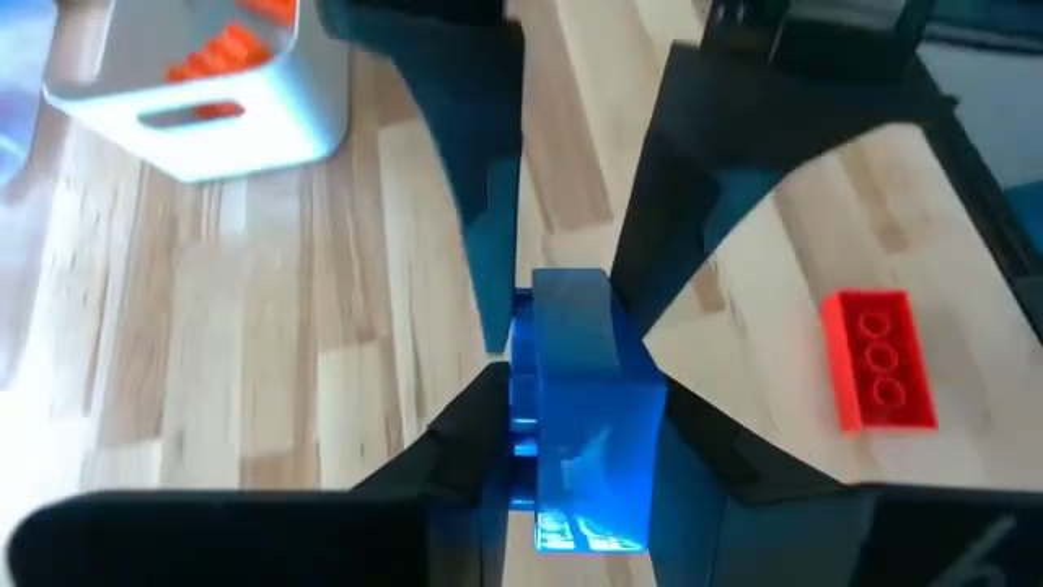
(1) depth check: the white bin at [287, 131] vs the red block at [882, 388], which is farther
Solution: The white bin
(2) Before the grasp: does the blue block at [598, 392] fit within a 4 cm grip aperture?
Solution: Yes
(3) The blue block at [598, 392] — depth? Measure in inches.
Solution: 3.0 in
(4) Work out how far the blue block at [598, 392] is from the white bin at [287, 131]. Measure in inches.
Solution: 11.5 in
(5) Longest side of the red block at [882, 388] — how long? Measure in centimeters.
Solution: 6.1 cm
